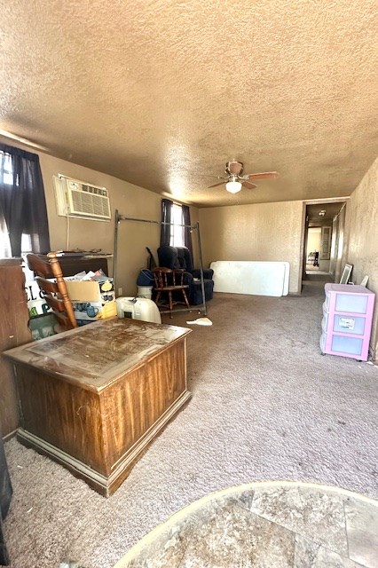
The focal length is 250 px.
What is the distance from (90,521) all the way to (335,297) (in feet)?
8.08

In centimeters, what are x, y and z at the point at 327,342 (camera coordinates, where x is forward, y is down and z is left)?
(250, 59, -141)

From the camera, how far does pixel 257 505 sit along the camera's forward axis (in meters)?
1.07

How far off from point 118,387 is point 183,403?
28.1 inches

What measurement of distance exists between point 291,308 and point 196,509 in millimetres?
3828

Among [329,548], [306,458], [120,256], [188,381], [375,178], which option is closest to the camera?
[329,548]

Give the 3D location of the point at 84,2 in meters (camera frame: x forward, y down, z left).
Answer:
(1.01, -1.15, 0.43)

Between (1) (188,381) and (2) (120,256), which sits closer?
(1) (188,381)

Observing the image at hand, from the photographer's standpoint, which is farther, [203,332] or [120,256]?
[120,256]

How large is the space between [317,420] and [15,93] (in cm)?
292

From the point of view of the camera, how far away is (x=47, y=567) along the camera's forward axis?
33.9 inches

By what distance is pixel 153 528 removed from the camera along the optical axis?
977mm

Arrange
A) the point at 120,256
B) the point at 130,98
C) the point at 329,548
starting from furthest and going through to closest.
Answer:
1. the point at 120,256
2. the point at 130,98
3. the point at 329,548

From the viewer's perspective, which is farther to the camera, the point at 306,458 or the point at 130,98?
the point at 130,98

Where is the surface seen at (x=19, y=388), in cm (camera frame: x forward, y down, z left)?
(139, 59, 96)

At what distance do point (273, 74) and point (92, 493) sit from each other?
241 centimetres

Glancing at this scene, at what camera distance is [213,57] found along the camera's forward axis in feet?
4.30

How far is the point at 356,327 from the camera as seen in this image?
240 cm

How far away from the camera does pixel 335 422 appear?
1557mm

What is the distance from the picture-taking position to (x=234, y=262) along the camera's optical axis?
5.77 meters

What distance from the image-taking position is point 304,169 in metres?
3.28

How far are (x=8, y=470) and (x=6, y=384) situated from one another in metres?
0.41

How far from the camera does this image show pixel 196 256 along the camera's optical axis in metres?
6.32
